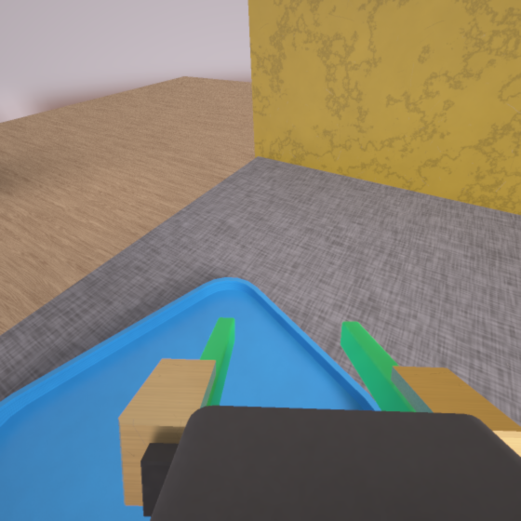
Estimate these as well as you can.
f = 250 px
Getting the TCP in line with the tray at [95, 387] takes 6.7 inches to the left and 3.4 inches down.
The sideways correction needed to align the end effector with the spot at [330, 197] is 4.2 inches to the right.
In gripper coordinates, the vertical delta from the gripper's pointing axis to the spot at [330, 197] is 4.2 inches up.
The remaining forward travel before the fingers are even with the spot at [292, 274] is 6.9 inches.
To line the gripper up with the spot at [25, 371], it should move 9.8 inches to the left and 3.2 inches down.
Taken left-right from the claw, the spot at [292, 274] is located 0.9 inches to the right.
